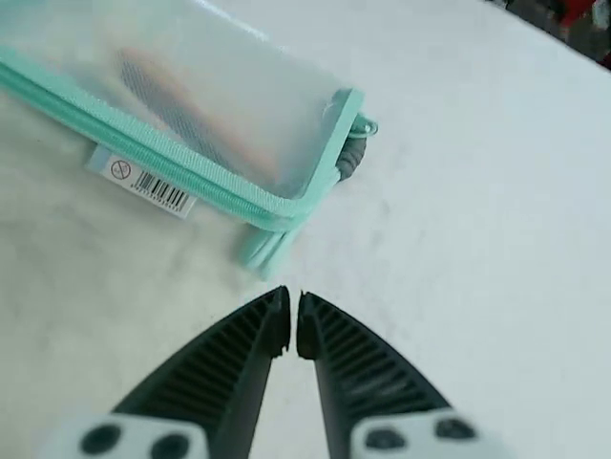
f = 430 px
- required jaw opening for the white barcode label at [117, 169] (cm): 1.3
